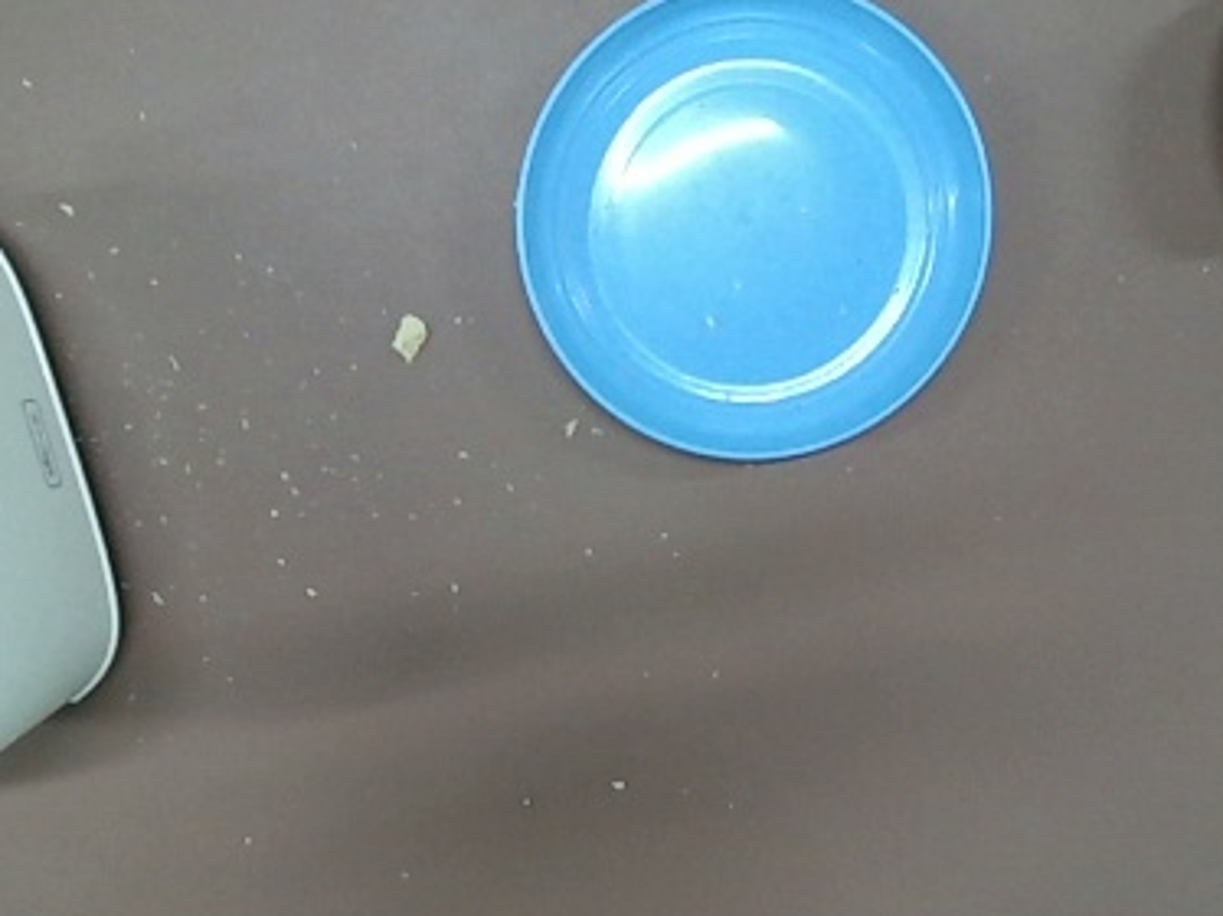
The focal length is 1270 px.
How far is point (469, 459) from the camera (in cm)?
56.5
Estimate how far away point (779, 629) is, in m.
0.577
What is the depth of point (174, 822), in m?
0.590
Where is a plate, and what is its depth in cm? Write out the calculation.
Position in the image: (757, 181)
Edges: (518, 217), (989, 217)
Size in the image = 989 - 518 = 471 px
Physical size: about 19.7 cm
Depth = focal length * physical size / size in the image = 1270 * 19.7 / 471 = 53.1 cm
